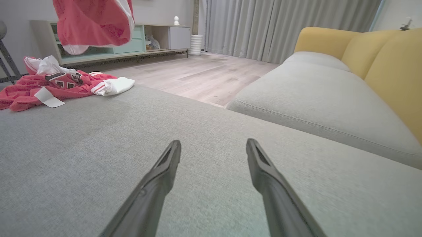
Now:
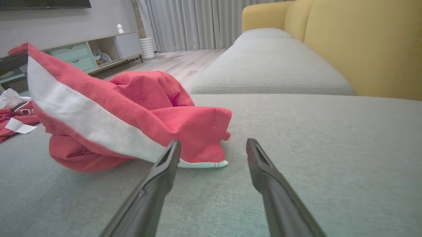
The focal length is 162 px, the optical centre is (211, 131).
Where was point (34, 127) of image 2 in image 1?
[62, 103]
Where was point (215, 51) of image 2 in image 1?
[260, 63]
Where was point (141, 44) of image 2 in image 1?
[191, 40]
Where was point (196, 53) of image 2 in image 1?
[241, 61]
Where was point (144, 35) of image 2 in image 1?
[196, 32]
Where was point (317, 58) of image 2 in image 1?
[385, 106]
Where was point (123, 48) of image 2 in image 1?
[174, 40]
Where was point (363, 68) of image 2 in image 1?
out of view
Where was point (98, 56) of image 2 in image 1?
[149, 41]
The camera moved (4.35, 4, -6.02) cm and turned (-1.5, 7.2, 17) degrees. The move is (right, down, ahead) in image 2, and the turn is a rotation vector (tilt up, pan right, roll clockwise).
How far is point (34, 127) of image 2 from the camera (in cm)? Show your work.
In image 1: (62, 103)
Lens distortion: too large to triangulate
Depth by eye ≈ 34.5 cm
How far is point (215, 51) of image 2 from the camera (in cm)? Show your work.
In image 1: (260, 63)
Lens distortion: small
Without the rotation = (260, 63) rotated by (1.5, -7.2, -17) degrees = (217, 51)
Shift in x = 217 - 215 = 2 px, too small to triangulate
Depth by eye ≈ 315.9 cm
